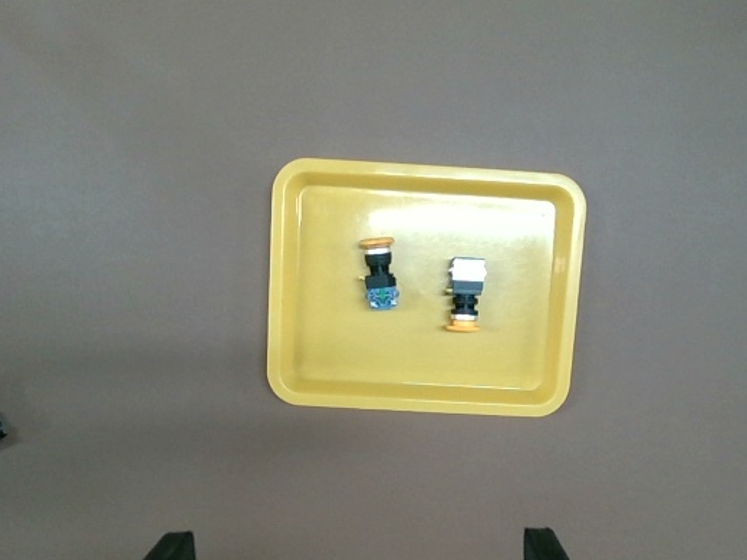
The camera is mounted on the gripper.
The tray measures 332 mm across.
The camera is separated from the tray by 615 mm.
